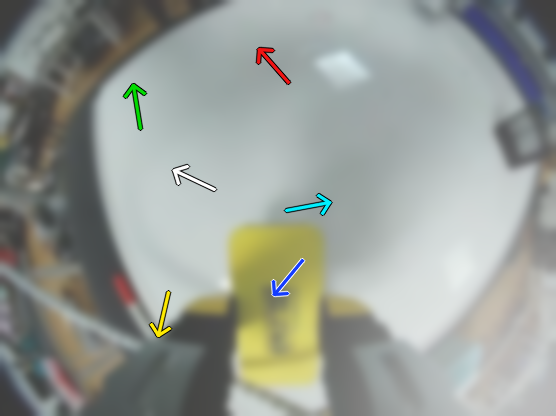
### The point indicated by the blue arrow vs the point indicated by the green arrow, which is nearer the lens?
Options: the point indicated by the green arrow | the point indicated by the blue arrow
the point indicated by the blue arrow

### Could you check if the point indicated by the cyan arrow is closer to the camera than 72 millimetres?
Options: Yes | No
No

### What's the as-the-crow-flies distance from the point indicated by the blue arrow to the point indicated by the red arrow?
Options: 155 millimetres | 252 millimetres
252 millimetres

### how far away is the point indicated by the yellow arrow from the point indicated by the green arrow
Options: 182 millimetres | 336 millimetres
336 millimetres

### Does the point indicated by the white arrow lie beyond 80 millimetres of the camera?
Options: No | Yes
Yes

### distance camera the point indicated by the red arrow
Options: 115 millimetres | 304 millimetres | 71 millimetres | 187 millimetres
187 millimetres

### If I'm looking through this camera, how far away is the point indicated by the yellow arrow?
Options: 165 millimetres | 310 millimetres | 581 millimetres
165 millimetres

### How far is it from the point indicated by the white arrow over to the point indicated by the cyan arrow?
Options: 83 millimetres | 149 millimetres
149 millimetres

